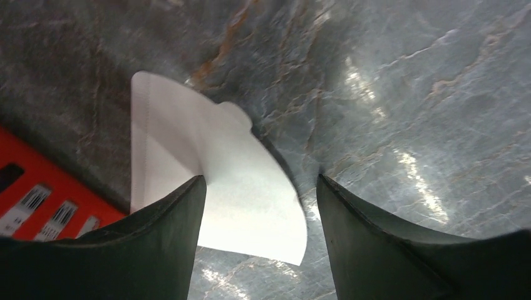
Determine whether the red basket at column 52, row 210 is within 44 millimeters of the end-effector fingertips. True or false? False.
